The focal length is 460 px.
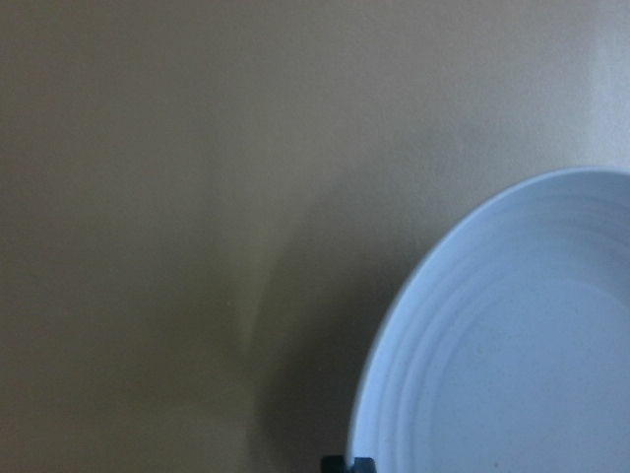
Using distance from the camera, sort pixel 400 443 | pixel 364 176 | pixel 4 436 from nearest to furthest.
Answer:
pixel 4 436 → pixel 400 443 → pixel 364 176

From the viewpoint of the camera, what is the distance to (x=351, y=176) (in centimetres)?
19.5

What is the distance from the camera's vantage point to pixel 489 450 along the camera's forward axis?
0.19m

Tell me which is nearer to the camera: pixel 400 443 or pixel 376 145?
pixel 400 443

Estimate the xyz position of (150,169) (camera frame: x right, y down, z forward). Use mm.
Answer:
(-60, -25, 166)

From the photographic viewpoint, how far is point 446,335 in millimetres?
182

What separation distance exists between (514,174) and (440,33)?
0.08m

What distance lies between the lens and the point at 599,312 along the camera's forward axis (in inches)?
8.26

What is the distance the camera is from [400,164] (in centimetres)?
20.4

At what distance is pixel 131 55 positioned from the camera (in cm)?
16.4

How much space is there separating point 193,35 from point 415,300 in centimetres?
12.8

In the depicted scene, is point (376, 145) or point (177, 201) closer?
point (177, 201)

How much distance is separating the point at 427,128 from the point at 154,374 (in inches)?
6.08

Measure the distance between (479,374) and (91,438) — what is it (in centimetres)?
14.9

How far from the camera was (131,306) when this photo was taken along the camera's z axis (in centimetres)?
16.3

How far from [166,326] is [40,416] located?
4.9cm

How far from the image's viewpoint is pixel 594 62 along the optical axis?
0.819 ft

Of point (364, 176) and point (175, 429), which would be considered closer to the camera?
point (175, 429)

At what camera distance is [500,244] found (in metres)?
0.18

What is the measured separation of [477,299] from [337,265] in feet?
0.19

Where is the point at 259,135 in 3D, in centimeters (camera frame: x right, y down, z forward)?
(-2.2, -4.1, 18.1)

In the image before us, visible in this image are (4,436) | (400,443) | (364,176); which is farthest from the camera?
(364,176)

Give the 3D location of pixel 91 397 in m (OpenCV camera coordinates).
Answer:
(-0.077, 0.055, 0.158)
